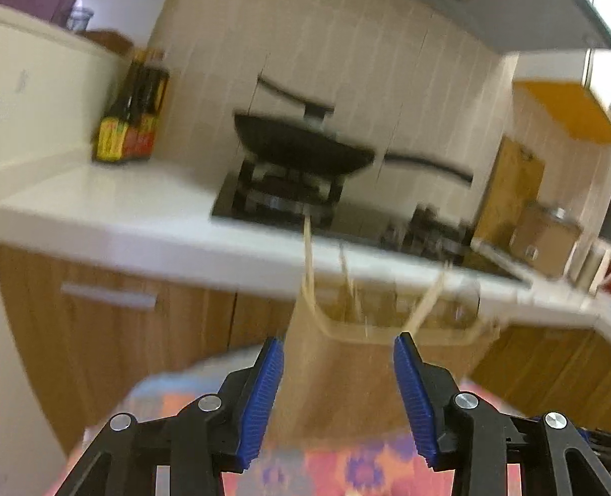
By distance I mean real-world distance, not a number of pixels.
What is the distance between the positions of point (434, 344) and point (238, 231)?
11.17 inches

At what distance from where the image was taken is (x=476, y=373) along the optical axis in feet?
1.903

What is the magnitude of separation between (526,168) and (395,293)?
47.49 inches

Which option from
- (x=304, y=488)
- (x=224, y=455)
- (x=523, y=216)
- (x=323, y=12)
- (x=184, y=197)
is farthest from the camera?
(x=523, y=216)

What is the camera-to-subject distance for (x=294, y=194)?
2.015 feet

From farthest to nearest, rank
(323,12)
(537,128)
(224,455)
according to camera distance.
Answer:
(537,128), (323,12), (224,455)

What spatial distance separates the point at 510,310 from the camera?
1.610ft

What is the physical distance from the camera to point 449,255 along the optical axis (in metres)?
0.620

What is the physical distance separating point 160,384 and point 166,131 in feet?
2.511

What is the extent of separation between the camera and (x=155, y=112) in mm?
671

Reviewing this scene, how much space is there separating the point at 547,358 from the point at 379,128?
883 millimetres

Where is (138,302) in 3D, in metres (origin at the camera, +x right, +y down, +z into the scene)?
(-0.215, 0.066, 0.350)

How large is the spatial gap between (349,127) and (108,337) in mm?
840

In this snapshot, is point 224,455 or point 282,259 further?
point 282,259

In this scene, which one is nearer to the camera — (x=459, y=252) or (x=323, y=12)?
(x=459, y=252)

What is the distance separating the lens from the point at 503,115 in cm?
96.0

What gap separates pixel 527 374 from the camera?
2.144 feet

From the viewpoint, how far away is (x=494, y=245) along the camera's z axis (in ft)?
3.638

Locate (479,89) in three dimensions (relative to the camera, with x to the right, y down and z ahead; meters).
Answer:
(0.620, -0.603, 0.907)

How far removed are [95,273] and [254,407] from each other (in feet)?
1.167

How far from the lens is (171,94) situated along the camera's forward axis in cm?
76.0

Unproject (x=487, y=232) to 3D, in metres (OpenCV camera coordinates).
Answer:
(0.725, -0.070, 1.087)

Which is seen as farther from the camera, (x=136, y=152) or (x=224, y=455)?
(x=136, y=152)
